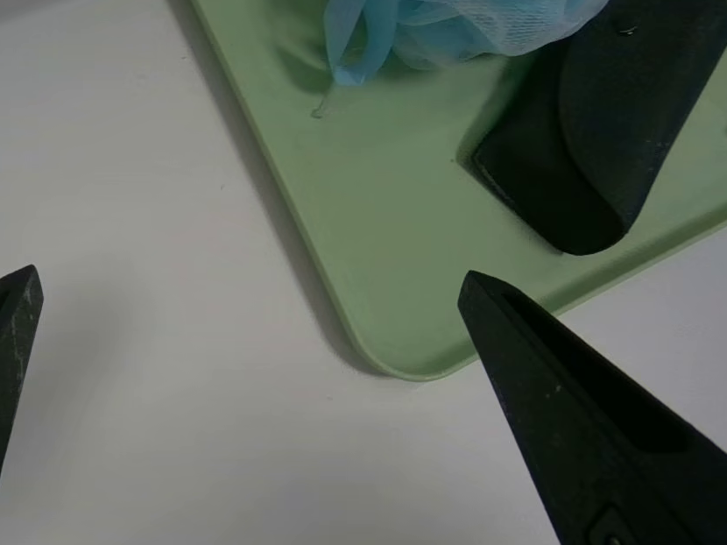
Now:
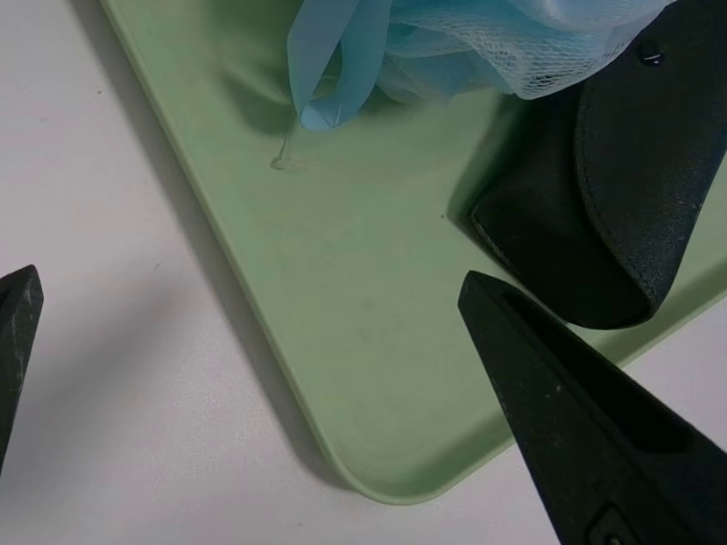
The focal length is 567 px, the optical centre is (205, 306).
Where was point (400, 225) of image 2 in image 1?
[416, 166]
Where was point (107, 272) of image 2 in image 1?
[184, 191]
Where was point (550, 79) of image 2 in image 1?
[526, 38]
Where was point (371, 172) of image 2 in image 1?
[393, 124]
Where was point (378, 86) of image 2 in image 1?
[395, 52]
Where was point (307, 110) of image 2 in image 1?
[339, 70]
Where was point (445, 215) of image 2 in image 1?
[454, 160]
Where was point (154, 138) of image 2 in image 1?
[222, 94]
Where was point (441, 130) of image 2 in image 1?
[451, 93]
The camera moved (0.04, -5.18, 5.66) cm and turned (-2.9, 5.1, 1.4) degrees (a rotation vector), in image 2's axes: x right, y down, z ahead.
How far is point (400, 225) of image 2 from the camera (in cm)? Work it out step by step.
Same point in image 1: (416, 166)
Lens distortion: small
With the camera's turn undone = (416, 166) rotated by (2.9, -5.1, -1.4) degrees = (359, 135)
Parallax in y = 135 - 225 = -90 px
Pixels from centre = 135 - 306 = -171 px
Depth = (focal length * move down - pixels from centre * move ahead) / parallax = (567 * (-5.18) - (-171) * 5.66) / (-90) = (-2937.06 - (-967.86)) / (-90) = -1969.2 / (-90) = 21.9 cm
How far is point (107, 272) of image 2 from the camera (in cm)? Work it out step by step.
Same point in image 1: (184, 191)
Lens distortion: small
With the camera's turn undone = (184, 191) rotated by (2.9, -5.1, -1.4) degrees = (129, 161)
Parallax in y = 161 - 272 = -111 px
Pixels from centre = 161 - 306 = -145 px
Depth = (focal length * move down - pixels from centre * move ahead) / parallax = (567 * (-5.18) - (-145) * 5.66) / (-111) = (-2937.06 - (-820.7)) / (-111) = -2116.36 / (-111) = 19.1 cm
